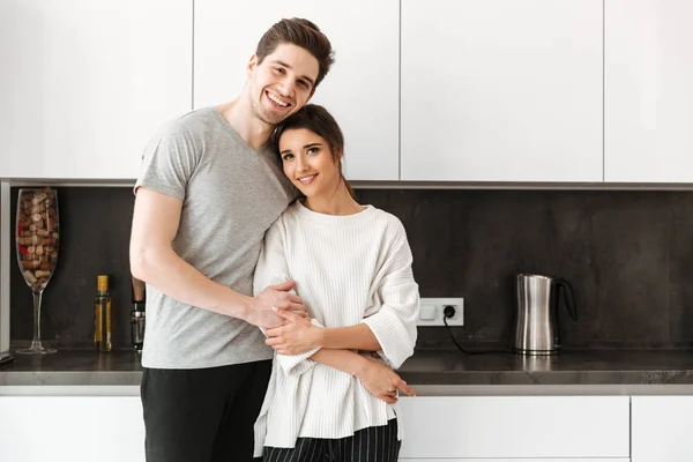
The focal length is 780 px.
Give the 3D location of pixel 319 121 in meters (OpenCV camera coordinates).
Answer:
(-0.06, -0.24, 1.70)

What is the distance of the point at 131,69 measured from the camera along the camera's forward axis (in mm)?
2078

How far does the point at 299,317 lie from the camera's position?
5.31 ft

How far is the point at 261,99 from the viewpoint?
166cm

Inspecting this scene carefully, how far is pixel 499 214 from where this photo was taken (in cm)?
247

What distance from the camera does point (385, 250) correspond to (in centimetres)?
172

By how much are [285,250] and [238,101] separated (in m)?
0.35

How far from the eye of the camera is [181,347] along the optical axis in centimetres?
166

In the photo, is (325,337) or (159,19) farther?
(159,19)

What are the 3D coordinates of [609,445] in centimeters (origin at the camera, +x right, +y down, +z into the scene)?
(66, 54, 196)

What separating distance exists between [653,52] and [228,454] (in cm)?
154

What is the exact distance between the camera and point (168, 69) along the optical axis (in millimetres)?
2086

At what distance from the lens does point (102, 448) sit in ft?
6.25

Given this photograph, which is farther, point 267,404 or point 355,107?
point 355,107

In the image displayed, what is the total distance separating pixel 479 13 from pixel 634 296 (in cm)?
104

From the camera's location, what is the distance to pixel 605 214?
249 centimetres

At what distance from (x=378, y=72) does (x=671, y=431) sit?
3.93ft

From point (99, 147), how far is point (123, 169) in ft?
0.27

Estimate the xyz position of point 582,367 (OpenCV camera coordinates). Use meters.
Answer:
(0.61, 0.35, 2.01)

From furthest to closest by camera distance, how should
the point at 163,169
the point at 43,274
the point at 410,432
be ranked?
the point at 43,274, the point at 410,432, the point at 163,169

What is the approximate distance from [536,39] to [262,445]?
1.29 meters

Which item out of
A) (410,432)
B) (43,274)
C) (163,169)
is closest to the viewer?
(163,169)
